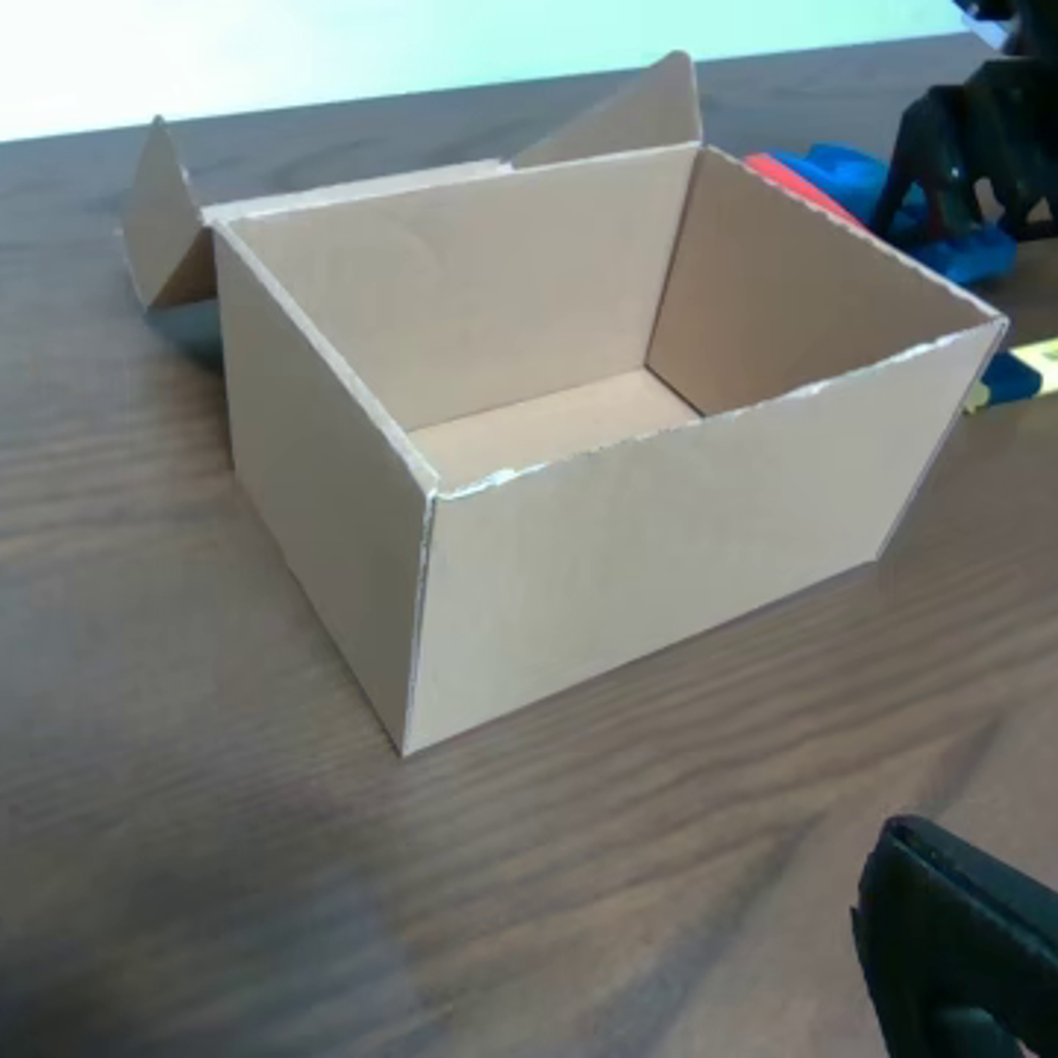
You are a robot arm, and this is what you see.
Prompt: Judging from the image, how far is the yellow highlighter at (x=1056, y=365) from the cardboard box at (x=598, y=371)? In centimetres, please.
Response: 20.4 centimetres.

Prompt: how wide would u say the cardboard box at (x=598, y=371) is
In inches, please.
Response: 8.4 inches.

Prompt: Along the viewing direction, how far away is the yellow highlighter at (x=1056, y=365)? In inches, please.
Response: 16.3 inches.

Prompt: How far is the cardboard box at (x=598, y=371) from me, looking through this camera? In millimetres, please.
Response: 406 millimetres.

